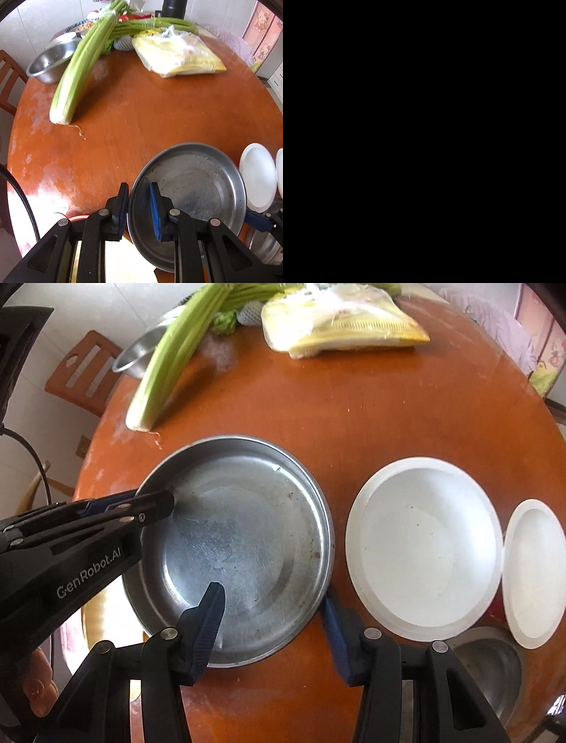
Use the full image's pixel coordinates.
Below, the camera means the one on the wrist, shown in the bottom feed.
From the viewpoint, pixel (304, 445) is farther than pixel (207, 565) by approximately 7.2 centimetres.
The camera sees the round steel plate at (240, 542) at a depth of 13.6 centimetres.
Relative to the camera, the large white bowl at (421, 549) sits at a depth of 15.1 centimetres.
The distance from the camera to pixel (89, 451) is 30.7 centimetres.
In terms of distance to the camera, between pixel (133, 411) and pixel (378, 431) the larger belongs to pixel (133, 411).
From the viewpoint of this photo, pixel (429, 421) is 19.0 centimetres away.
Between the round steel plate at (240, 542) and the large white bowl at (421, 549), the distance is 13.0 centimetres.
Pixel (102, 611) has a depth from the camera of 17.1 centimetres.
